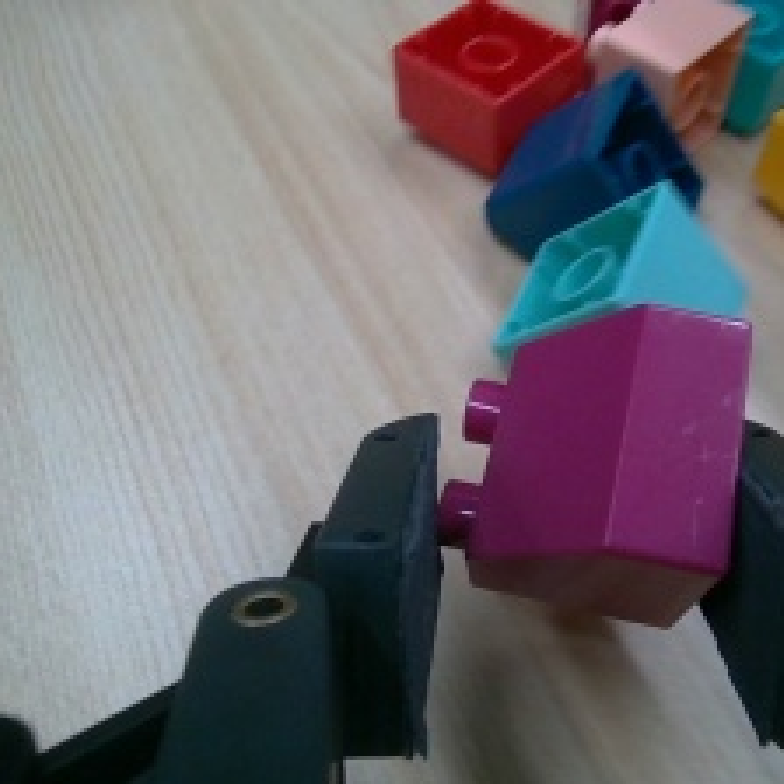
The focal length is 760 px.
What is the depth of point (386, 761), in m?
0.11
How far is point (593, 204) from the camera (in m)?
0.15
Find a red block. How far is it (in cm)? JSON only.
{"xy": [491, 82], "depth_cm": 17.1}
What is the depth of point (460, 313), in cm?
15.9
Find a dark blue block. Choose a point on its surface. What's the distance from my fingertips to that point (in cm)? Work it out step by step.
Where the fingertips would meet: pixel (563, 464), depth ~ 11.2 cm
Dark blue block: pixel (586, 162), depth ~ 14.4 cm
Ahead = object depth - fingertip depth = 14.4 - 11.2 = 3.2 cm
Right of the fingertips ~ 0.7 cm
Down from the fingertips ~ -5.5 cm
Straight-line distance = sqrt(ahead**2 + right**2 + down**2) = sqrt(3.2**2 + 0.7**2 + (-5.5)**2) = 6.4 cm
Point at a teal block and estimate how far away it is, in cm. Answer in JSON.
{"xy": [621, 267], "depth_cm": 13.2}
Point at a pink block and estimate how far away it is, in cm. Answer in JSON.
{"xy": [673, 54], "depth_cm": 15.9}
